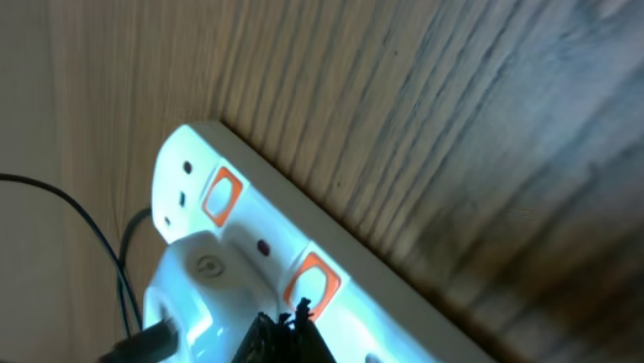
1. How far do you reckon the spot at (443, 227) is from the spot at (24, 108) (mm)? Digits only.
415
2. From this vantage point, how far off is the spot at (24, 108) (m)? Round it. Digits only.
0.37
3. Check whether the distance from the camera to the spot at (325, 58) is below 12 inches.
yes
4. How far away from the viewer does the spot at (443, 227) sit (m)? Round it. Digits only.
0.12
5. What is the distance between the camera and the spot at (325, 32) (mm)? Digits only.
140
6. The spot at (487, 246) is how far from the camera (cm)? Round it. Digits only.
12
